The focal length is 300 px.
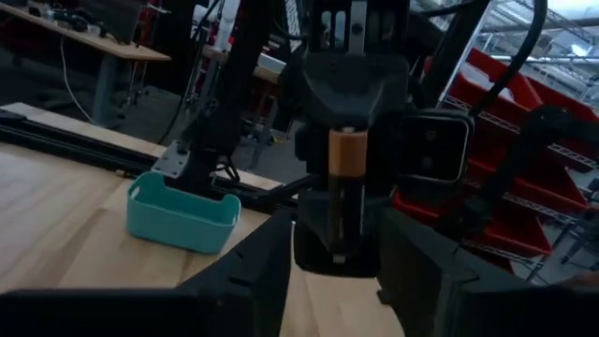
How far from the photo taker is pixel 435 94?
571mm

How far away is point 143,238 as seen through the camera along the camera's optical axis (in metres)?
0.411

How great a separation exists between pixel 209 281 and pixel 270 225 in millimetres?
33

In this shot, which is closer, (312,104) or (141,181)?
(312,104)

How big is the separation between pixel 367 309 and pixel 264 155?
2.867m

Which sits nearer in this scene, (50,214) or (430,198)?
(430,198)

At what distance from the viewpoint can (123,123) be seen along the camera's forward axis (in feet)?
8.668

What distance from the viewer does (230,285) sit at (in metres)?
0.058

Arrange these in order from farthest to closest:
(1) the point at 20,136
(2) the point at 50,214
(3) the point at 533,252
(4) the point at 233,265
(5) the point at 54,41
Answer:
1. (5) the point at 54,41
2. (3) the point at 533,252
3. (1) the point at 20,136
4. (2) the point at 50,214
5. (4) the point at 233,265

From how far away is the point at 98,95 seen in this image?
7.761 ft

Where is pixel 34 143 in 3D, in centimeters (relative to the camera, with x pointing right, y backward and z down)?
(-44.9, -50.3, -4.6)

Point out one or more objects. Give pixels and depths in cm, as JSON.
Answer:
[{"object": "battery", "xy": [342, 160], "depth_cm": 11.2}]

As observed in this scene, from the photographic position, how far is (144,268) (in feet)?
1.217

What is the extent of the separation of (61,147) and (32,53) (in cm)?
310.4

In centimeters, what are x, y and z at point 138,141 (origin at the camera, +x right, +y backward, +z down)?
(-36.3, -67.3, -6.6)

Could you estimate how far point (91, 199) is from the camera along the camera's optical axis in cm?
44.7

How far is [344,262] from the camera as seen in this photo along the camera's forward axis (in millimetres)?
212

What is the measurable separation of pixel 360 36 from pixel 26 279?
0.383 metres
